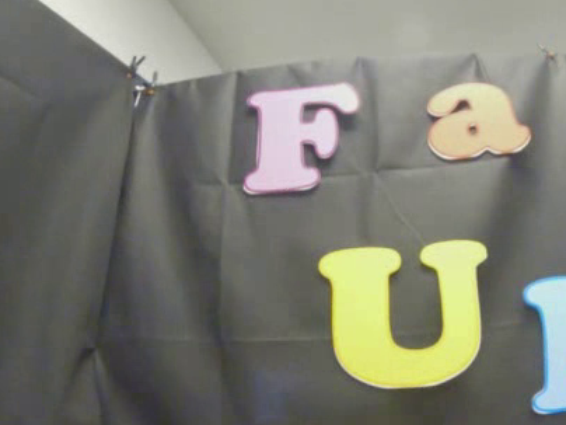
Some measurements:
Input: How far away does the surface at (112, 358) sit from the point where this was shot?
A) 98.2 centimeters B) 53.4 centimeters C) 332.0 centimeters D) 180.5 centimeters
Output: A
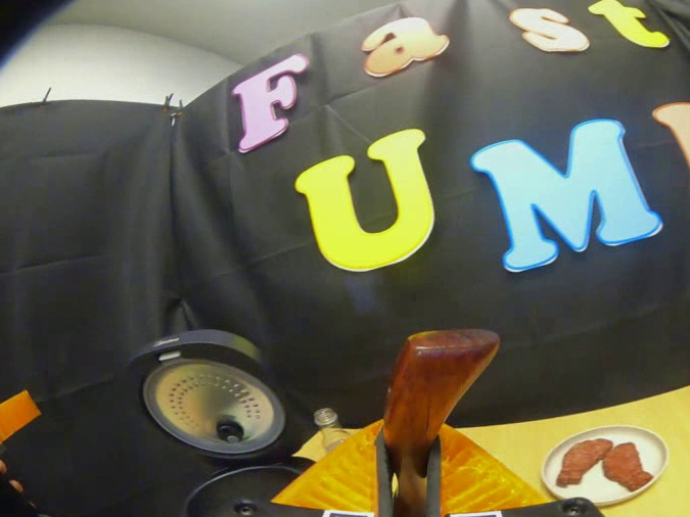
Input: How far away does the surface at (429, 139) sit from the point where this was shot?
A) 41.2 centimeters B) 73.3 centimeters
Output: B
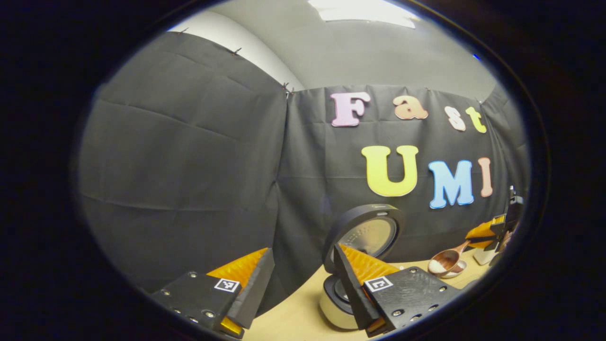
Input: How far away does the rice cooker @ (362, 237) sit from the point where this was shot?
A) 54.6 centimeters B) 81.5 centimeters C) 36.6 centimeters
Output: C
